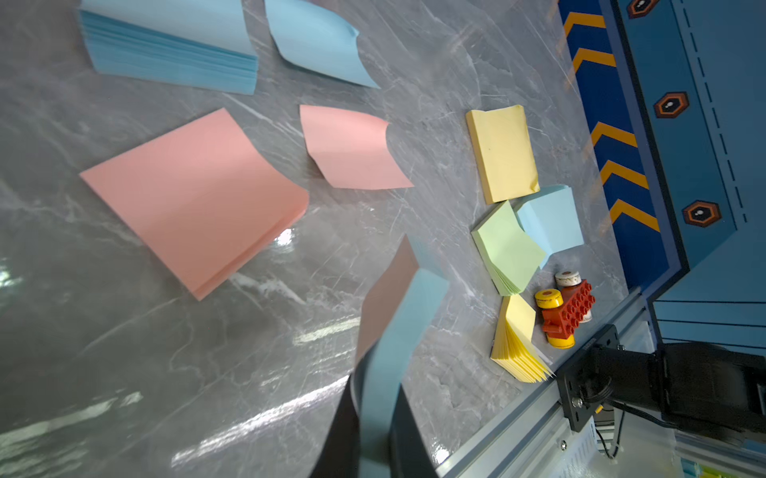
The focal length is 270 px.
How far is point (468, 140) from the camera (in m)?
0.311
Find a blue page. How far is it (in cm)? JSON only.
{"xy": [315, 38], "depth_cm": 21.2}
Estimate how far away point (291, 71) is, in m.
0.199
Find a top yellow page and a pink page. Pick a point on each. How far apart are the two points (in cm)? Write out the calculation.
Top yellow page: pixel (498, 132), depth ≈ 32.2 cm
Pink page: pixel (195, 191), depth ≈ 14.6 cm
Offset across the image ≈ 26.5 cm
Depth offset = 32.2 - 14.6 = 17.6 cm
Straight-line distance = sqrt(offset across the image^2 + depth offset^2) = sqrt(26.5^2 + 17.6^2) = 31.8 cm
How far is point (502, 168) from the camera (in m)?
0.318
